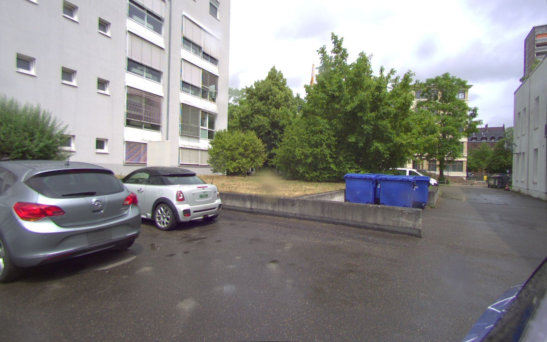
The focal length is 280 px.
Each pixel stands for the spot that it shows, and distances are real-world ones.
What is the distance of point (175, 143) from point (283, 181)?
8.93 m

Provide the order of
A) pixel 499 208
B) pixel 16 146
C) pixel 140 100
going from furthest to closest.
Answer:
pixel 140 100 > pixel 499 208 > pixel 16 146

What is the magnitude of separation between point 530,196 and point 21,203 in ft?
86.7

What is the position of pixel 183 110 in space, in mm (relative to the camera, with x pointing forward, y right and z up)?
(22815, -6930, 4477)

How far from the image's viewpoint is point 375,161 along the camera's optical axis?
16358 millimetres

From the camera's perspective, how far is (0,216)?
3519 millimetres

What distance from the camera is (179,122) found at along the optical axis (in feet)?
66.5

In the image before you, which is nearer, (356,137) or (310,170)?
(356,137)

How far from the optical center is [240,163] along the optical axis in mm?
18739

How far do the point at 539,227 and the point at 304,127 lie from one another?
35.2ft

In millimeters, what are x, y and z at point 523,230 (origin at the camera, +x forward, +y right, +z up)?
(7625, 6842, -1624)

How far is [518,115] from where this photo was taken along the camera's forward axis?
83.8 feet

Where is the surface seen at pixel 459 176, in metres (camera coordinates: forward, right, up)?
(54.49, 36.54, -1.60)

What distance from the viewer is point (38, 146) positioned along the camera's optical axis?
26.3ft

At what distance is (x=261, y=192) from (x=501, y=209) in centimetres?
1070

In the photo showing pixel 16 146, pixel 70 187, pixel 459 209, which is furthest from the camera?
pixel 459 209

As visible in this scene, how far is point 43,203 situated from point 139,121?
15.2m

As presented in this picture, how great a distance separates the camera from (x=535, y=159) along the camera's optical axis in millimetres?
20432

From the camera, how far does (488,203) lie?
49.3ft

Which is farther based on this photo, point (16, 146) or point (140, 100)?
point (140, 100)

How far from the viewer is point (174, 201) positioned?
6247mm

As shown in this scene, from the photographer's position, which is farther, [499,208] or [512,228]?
[499,208]

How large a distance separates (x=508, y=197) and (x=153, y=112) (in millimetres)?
23795
